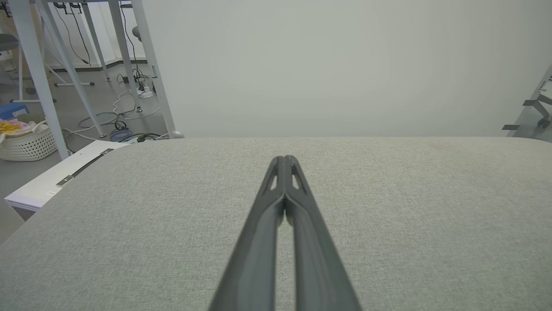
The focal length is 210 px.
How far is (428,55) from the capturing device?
56.3cm

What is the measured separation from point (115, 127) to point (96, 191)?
3.832 feet

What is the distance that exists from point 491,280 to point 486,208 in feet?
0.372

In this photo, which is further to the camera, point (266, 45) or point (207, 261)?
point (266, 45)

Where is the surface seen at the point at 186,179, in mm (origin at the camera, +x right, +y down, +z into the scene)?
(-141, 49, 331)

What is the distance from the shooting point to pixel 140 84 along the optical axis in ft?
5.870

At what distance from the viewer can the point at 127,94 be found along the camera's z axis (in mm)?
1787

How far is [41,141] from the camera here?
95.1 cm

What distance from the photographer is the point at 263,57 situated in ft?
1.889

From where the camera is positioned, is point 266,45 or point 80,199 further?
point 266,45

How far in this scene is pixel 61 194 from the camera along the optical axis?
13.00 inches

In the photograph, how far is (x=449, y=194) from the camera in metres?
0.294

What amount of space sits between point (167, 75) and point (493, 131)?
3.586 ft

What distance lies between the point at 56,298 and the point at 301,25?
0.641 m

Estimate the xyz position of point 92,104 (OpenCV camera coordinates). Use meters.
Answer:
(-1.452, -0.347, 1.626)

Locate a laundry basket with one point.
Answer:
(26, 142)

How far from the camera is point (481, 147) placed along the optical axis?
1.398 ft

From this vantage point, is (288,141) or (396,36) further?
(396,36)
